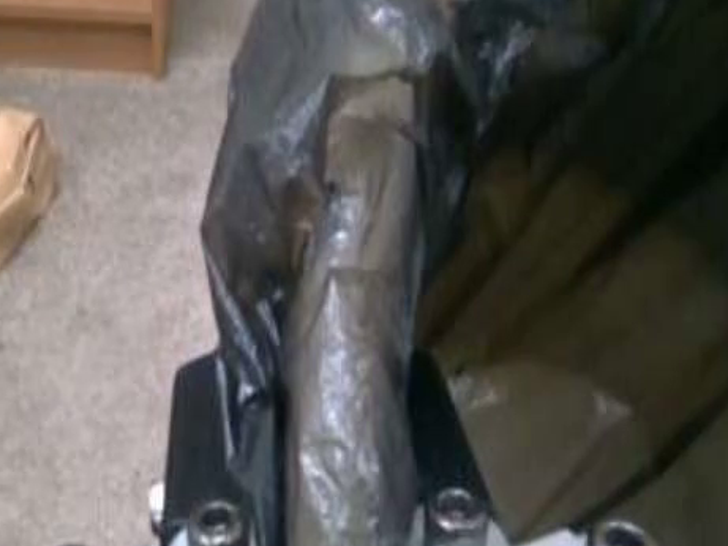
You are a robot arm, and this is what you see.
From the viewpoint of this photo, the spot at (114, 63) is 99.9 cm away.
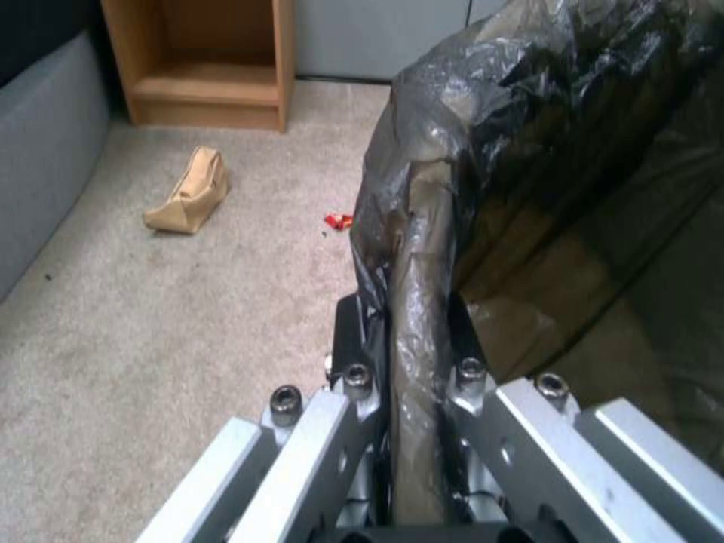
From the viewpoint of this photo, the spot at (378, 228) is 13.6 cm away.
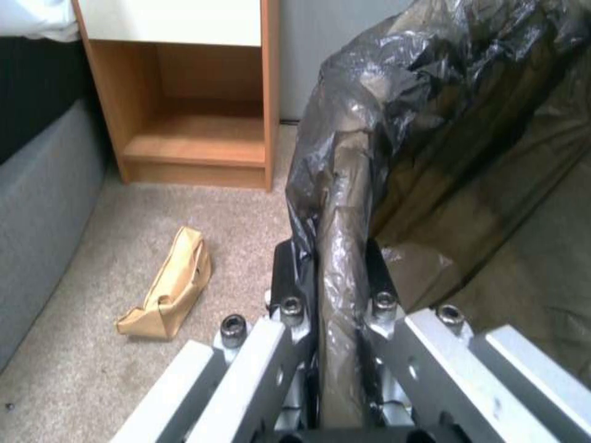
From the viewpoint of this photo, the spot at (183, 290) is 52.2 cm away.
